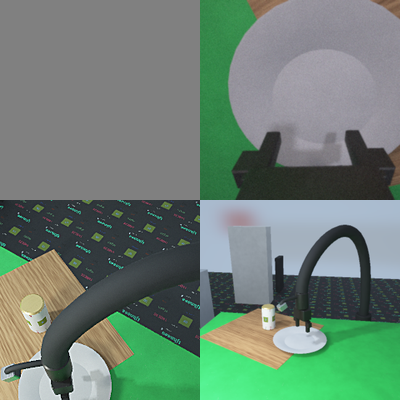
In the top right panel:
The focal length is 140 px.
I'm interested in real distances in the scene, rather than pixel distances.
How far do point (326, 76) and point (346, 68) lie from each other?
0.087 feet

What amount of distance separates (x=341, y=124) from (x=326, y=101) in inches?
1.75

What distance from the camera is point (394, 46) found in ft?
0.488

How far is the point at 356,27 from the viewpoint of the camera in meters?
0.148

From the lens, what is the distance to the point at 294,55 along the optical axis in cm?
17.6

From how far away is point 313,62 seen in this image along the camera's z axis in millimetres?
178

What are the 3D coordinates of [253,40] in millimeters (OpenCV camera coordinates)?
(-50, -65, 165)

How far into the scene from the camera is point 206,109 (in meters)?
0.233

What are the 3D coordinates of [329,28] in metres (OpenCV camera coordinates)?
(0.032, -0.076, 0.154)

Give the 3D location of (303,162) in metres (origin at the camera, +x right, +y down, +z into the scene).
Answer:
(0.006, 0.101, 0.235)

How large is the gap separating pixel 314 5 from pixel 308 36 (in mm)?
30

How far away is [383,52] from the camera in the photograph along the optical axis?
0.511 ft

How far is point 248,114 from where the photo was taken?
0.209 metres

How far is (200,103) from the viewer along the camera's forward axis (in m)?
0.230

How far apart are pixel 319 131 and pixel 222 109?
5.93 inches

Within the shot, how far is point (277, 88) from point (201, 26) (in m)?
0.113

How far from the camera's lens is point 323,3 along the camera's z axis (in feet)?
0.462
